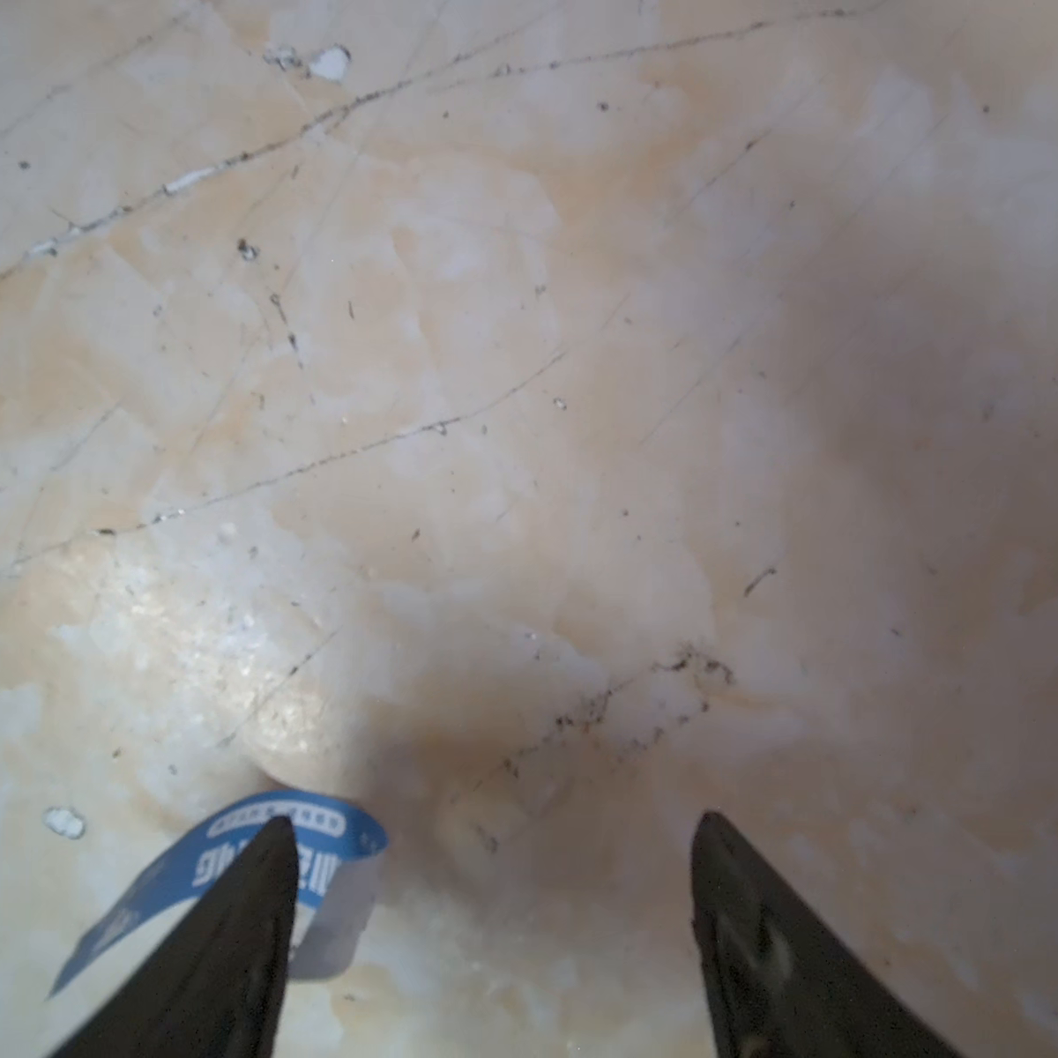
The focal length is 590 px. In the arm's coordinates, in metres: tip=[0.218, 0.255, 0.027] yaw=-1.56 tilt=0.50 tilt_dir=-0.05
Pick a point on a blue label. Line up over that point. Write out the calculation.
Blue label: pixel (338, 835)
Spot straight below the gripper: (488, 802)
Gap right in the image: about -0.028 m
Gap up in the image: about -0.004 m
Image right, in the arm's axes = (cos(yaw), sin(yaw)) = (cos(-1.56), sin(-1.56)) = (0.011, -1.000)
Image up, in the arm's axes = (-sin(yaw), cos(yaw)) = (1.000, 0.011)
Move = gap right * image right + gap up * image up = -0.028 * (0.011, -1.000) + (-0.004) * (1.000, 0.011) = (-0.004, 0.028) m
Goal = tip + move = (0.218, 0.255) + (-0.004, 0.028) = (0.214, 0.283) m
Distance to move = sqrt((-0.004)^2 + 0.028^2) = 0.028 m
Lined up already (within 0.02 m)? 0.028 >= 0.02, so no
